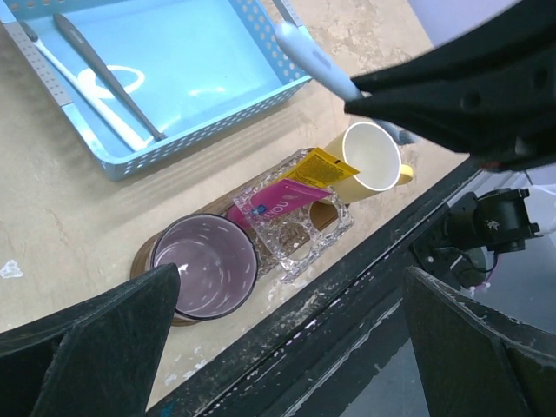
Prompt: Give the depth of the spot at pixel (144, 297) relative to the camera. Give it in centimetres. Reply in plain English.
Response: From the viewpoint of this photo, the spot at pixel (144, 297) is 12.0 centimetres away.

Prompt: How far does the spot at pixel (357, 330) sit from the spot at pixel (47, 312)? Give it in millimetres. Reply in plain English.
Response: As the crow flies, the spot at pixel (47, 312) to the spot at pixel (357, 330) is 346 millimetres.

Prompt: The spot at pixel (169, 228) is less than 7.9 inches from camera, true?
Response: No.

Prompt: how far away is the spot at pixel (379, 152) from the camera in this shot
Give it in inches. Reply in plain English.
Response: From the viewpoint of this photo, the spot at pixel (379, 152) is 16.7 inches away.

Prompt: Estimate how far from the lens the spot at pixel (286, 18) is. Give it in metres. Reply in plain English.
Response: The spot at pixel (286, 18) sits 0.475 metres from the camera.

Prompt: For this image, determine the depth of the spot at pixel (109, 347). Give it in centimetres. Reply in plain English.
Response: The distance from the camera to the spot at pixel (109, 347) is 10.0 centimetres.

